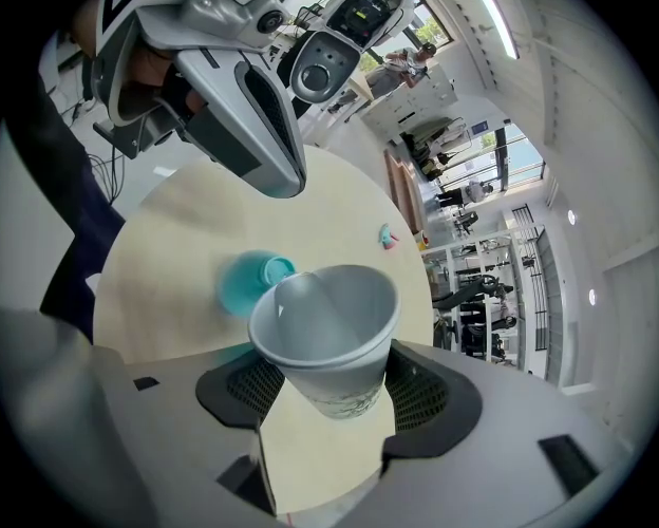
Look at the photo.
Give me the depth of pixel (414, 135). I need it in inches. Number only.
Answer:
116.3
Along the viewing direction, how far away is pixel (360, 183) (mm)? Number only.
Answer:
468
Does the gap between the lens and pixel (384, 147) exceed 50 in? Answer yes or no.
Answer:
yes
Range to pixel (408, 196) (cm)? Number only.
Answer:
254.1
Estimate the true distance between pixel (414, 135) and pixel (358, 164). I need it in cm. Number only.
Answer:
248.2
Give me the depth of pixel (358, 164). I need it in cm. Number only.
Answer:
208.0
